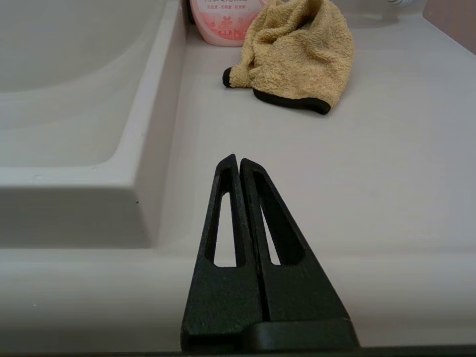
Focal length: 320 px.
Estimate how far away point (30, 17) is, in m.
0.395
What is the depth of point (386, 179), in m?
0.248
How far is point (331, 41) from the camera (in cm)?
32.4
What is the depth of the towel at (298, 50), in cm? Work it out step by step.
Real size ≈ 12.1 cm
Edge pixels: (247, 31), (350, 71)
Size in the image = √((350 - 247)² + (71 - 31)²) = 110 px
Distance = focal length × real size / size in the image = 320 × 12.1 / 110 = 35.2 cm
